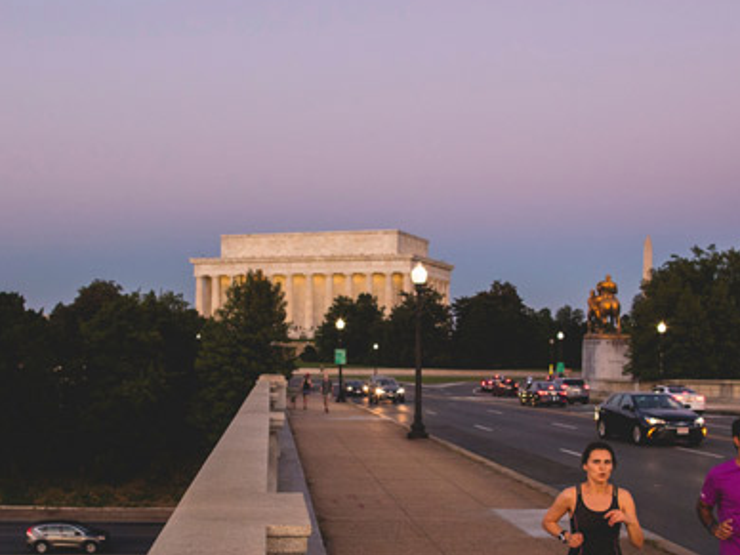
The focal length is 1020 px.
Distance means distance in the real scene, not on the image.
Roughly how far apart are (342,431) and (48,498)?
4320cm

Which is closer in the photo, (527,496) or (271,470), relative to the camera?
(271,470)

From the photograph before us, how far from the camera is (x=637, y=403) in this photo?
3239 cm

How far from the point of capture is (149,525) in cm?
5859

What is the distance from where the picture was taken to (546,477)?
22.1 metres

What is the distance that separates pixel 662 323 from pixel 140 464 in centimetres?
3833

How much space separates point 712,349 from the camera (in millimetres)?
75455

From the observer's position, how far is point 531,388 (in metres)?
62.4

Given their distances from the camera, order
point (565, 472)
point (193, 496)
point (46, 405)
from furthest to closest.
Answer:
point (46, 405) > point (565, 472) > point (193, 496)

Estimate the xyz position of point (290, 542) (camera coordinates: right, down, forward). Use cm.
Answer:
(-42, 140, 531)

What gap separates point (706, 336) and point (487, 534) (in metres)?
65.7

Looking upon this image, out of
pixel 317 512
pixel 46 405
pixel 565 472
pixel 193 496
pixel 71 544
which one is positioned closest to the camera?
pixel 193 496

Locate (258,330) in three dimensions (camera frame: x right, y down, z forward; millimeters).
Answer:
(-8430, 4105, 77128)

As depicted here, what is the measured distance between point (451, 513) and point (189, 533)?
33.1ft

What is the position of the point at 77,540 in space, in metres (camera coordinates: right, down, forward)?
(-13.36, 12.02, 45.77)

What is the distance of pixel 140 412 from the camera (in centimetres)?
7427

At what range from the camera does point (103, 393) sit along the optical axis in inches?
2953

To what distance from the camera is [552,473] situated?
22889mm

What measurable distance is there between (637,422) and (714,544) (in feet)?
56.2

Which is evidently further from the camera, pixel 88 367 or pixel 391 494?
pixel 88 367

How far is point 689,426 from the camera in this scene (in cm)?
3062

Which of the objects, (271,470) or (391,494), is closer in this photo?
(271,470)

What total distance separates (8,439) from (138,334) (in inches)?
484
